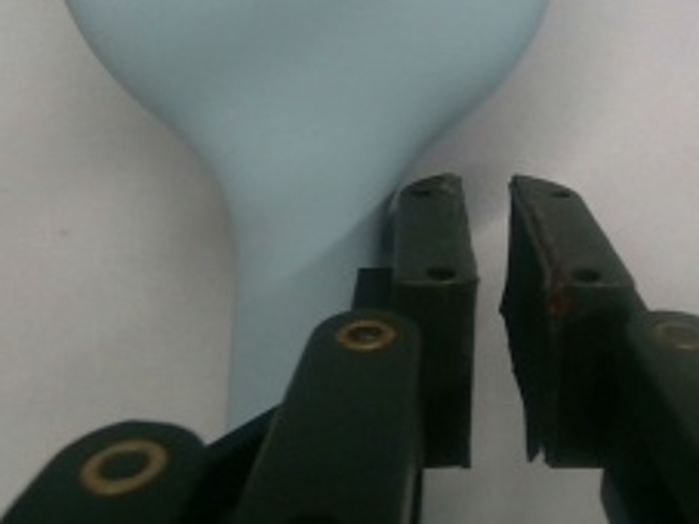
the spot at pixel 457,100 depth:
9 centimeters
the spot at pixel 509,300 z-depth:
10 centimeters
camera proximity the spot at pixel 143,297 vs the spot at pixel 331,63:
the spot at pixel 331,63
